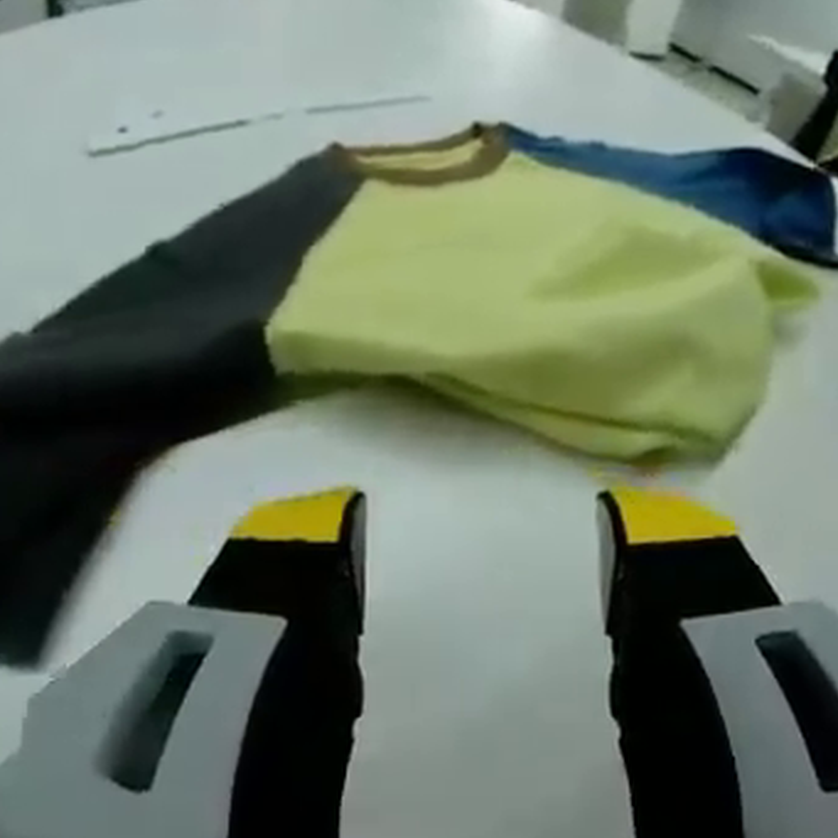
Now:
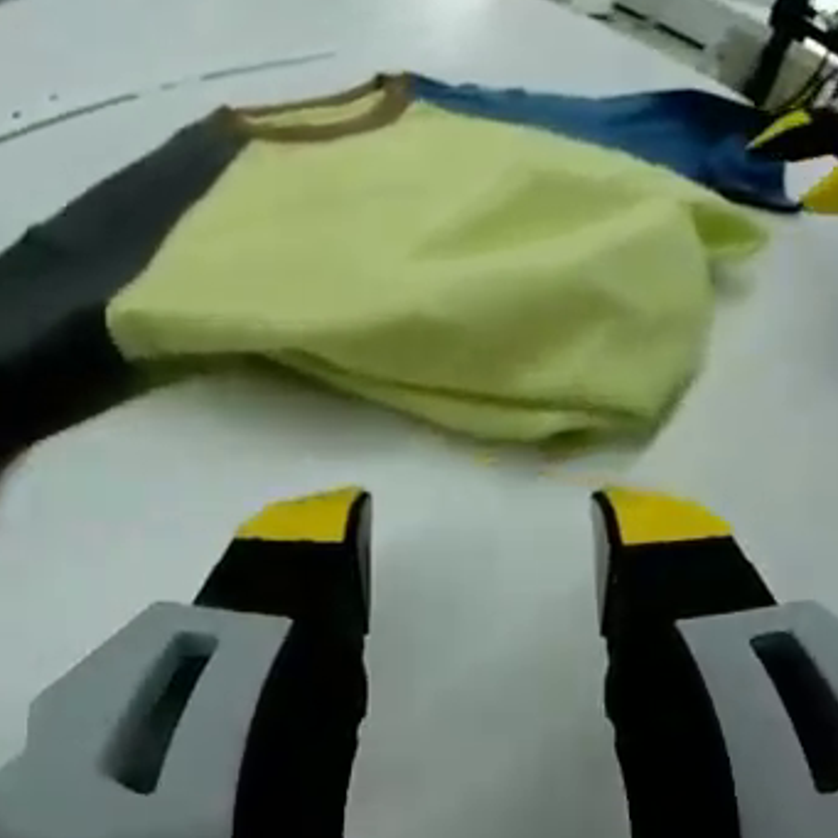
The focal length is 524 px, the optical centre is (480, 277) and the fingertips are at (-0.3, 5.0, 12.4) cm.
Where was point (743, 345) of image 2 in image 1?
[797, 384]
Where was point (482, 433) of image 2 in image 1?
[588, 449]
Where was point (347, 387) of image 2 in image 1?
[483, 407]
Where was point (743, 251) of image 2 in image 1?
[798, 304]
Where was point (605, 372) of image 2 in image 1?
[690, 402]
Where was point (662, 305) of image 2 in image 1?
[733, 350]
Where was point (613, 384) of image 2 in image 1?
[694, 412]
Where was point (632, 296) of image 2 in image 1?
[711, 340]
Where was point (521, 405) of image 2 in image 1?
[620, 427]
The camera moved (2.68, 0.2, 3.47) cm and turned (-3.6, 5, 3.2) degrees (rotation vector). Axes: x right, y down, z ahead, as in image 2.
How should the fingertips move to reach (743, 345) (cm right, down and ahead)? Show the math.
Same point in image 1: (797, 384)
Lens distortion: too large to triangulate
Estimated depth ≈ 22.6 cm
Right of the camera ≈ 12.6 cm
Down from the camera ≈ 3.2 cm
Offset = (right, down, depth) - fingertips = (12.6, 3.2, 22.6) - (-0.3, 5.0, 12.4) = (12.9, -1.8, 10.2) cm
Between the fingers? no
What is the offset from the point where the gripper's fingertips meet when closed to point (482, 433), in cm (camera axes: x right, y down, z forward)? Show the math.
Same point in image 1: (588, 449)
Lens distortion: too large to triangulate
Estimated depth ≈ 16.0 cm
Right of the camera = (x - centre x) × depth / focal length = (482 - 480) × 16.0 / 524 = 0.1 cm
Down from the camera = (y - centre y) × depth / focal length = (433 - 277) × 16.0 / 524 = 4.8 cm
Offset = (right, down, depth) - fingertips = (0.1, 4.8, 16.0) - (-0.3, 5.0, 12.4) = (0.4, -0.2, 3.6) cm
Between the fingers? no
